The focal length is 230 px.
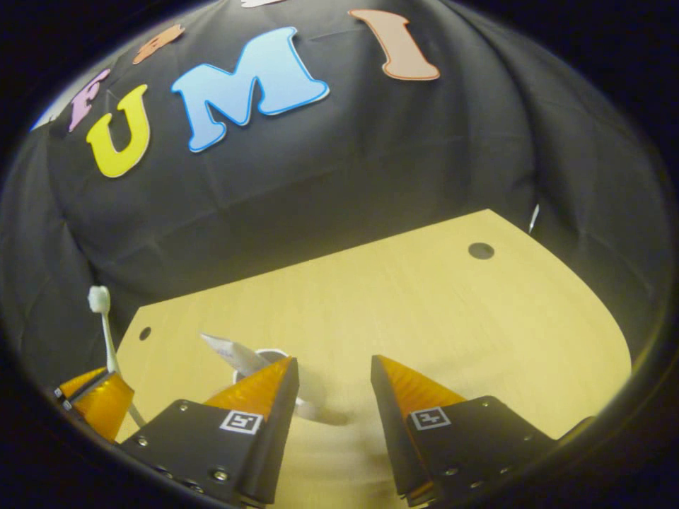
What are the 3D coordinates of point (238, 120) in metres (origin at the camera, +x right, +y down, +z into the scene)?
(-0.215, -0.330, 0.373)

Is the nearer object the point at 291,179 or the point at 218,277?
the point at 291,179

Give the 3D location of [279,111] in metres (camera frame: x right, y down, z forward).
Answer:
(-0.123, -0.340, 0.373)

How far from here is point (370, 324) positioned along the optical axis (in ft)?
1.127

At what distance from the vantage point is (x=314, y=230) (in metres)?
0.534

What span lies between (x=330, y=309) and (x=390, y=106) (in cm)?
49.9

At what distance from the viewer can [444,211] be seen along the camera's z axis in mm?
551

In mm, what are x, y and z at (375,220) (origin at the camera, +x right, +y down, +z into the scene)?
(88, -92, 538)

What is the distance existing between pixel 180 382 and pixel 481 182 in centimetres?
88.7

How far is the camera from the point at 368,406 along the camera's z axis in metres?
0.225

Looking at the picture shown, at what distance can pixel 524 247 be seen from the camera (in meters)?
0.373

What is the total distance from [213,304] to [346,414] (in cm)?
41.5

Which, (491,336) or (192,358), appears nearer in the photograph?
(491,336)

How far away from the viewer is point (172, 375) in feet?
0.985

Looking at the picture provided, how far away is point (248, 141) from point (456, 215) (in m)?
0.564

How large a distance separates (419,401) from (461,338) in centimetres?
24.2

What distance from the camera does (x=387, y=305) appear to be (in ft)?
1.213

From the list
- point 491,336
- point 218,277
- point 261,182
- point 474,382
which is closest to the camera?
point 474,382

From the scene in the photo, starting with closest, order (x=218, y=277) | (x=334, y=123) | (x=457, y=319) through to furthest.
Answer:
(x=457, y=319) < (x=334, y=123) < (x=218, y=277)

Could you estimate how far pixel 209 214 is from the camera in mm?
486

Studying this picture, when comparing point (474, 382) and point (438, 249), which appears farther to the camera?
point (438, 249)

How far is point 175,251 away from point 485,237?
80.8 cm

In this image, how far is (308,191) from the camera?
482 millimetres
